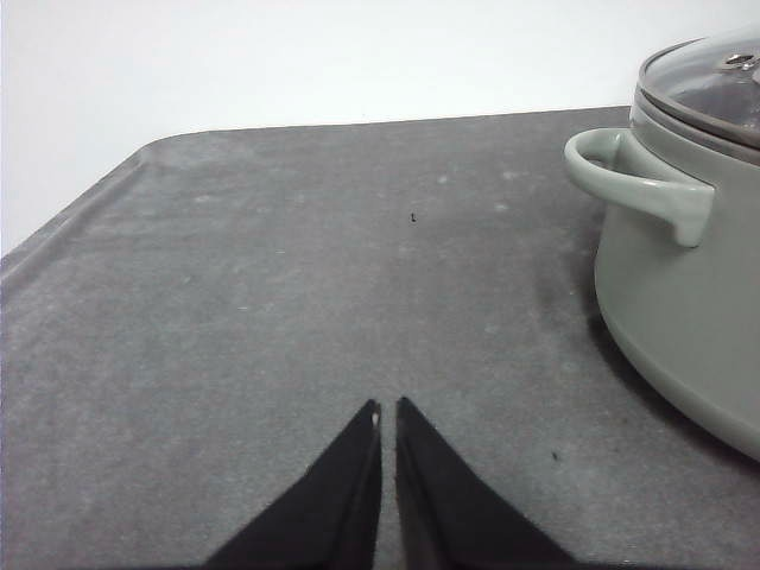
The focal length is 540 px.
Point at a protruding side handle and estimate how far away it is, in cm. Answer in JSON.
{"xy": [673, 196], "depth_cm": 20.1}
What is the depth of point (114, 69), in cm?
70.3
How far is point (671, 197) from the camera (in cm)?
20.1
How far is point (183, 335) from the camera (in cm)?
35.4
